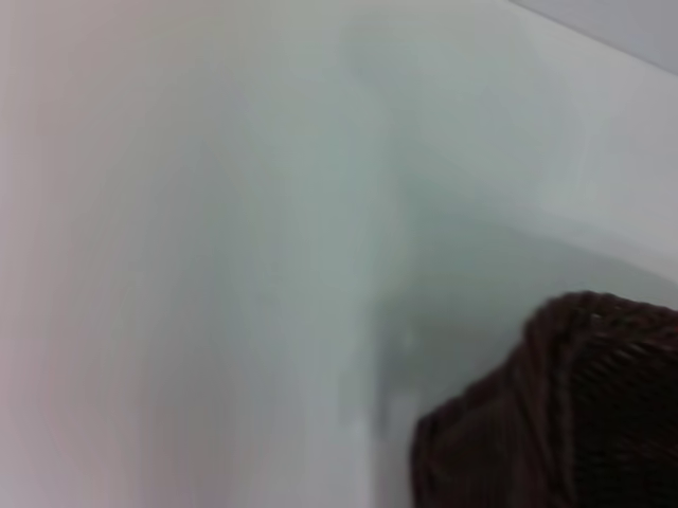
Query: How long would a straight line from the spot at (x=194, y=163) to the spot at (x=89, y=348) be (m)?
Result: Around 0.104 m
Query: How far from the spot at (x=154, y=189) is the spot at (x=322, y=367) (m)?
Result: Around 0.119 m
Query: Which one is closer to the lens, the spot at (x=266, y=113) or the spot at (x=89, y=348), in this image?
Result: The spot at (x=89, y=348)
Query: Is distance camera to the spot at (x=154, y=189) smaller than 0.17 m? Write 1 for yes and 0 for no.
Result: 0
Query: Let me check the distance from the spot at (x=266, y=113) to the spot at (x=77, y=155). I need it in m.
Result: Around 0.100 m
